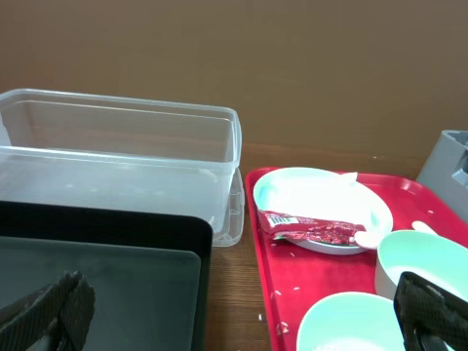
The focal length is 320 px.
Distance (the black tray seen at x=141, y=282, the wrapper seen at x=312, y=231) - 18.6 cm
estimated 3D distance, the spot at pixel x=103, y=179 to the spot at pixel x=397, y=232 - 30.8 cm
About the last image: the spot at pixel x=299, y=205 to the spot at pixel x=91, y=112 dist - 32.6 cm
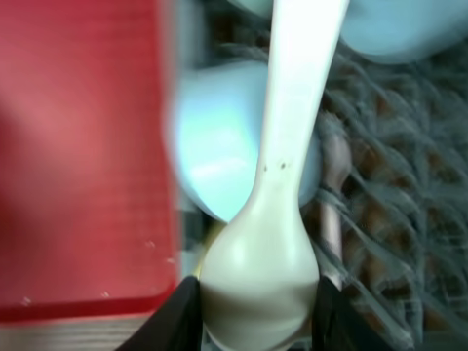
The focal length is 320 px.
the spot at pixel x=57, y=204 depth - 32.3 cm
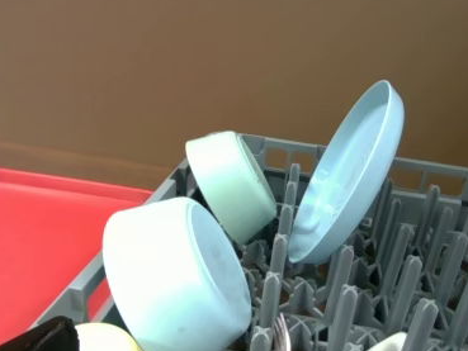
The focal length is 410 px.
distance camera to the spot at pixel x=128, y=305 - 21.9 cm
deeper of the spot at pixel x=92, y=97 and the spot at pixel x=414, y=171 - The spot at pixel x=92, y=97
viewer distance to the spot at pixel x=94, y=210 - 50.4 cm
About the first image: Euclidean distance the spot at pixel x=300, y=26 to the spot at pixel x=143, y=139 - 32.1 cm
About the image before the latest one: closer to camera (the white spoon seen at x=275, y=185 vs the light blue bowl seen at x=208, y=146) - The white spoon
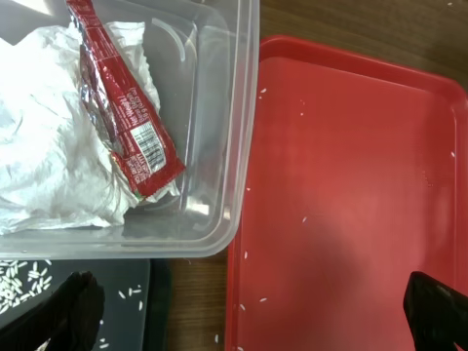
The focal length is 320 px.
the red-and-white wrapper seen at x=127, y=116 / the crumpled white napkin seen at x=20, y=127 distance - 5.6 cm
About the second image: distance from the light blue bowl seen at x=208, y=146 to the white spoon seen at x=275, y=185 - 10.9 cm
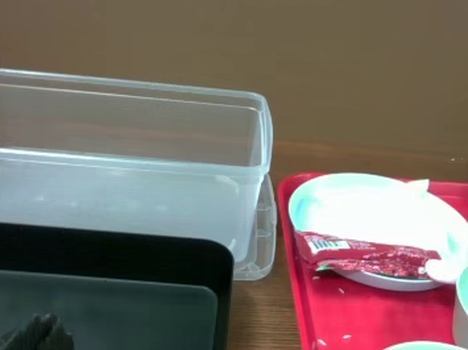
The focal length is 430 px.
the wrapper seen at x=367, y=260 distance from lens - 34.2 cm
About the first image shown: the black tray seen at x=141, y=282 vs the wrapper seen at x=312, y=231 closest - The black tray
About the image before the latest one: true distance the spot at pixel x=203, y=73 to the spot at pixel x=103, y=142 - 10.4 cm
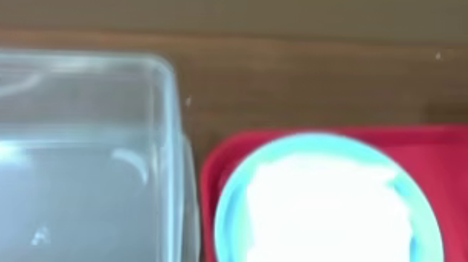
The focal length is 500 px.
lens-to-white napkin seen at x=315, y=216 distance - 41.4 cm
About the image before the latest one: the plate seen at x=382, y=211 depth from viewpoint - 45.7 cm
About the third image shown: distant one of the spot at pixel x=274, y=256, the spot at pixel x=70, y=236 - The spot at pixel x=70, y=236
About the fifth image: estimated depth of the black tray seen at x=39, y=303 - 32.2 cm
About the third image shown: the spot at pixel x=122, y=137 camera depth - 65.8 cm
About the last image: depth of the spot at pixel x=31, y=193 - 40.3 cm
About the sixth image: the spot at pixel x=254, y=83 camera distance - 49.3 cm
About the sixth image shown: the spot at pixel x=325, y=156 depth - 43.4 cm
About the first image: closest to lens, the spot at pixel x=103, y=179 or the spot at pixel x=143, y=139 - The spot at pixel x=103, y=179
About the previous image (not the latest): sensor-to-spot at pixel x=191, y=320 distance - 31.5 cm
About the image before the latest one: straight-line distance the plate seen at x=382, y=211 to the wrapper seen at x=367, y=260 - 13.1 cm
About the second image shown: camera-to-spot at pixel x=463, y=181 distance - 28.2 cm
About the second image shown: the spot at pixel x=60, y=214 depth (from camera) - 32.3 cm
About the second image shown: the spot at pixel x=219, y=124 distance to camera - 19.0 cm
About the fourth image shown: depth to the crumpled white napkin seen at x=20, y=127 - 17.6 cm
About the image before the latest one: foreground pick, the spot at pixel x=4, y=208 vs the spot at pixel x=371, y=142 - The spot at pixel x=4, y=208
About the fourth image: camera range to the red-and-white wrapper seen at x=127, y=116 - 20.4 cm
